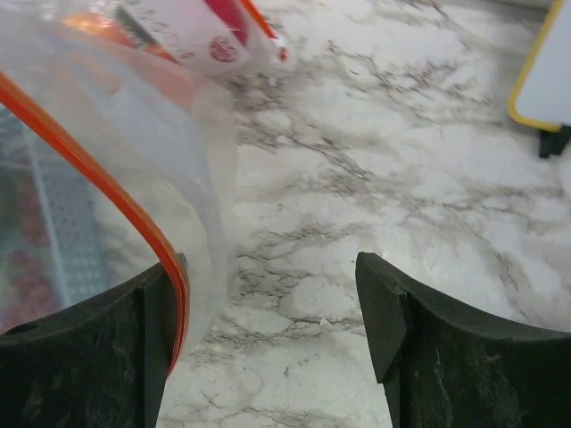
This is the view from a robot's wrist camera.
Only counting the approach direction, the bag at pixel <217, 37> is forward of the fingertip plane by 230 millimetres.
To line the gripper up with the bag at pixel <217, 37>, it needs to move 50 millimetres left.
